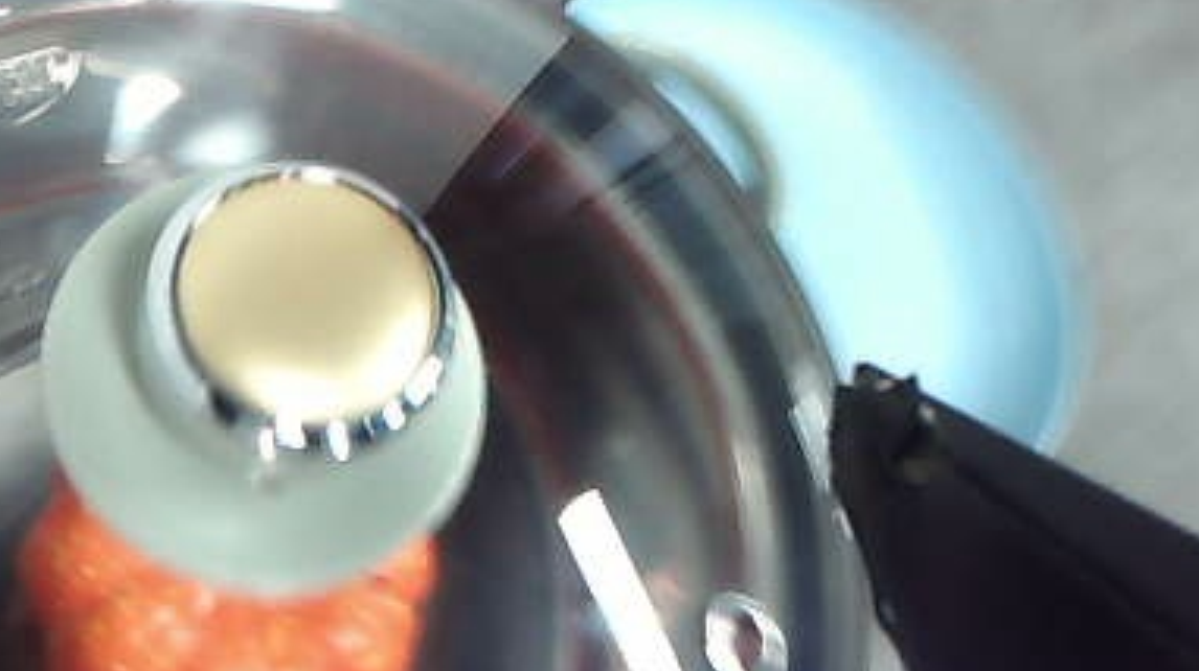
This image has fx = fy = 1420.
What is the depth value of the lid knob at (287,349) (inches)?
7.9 in.
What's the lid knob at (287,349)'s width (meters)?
0.065 m.
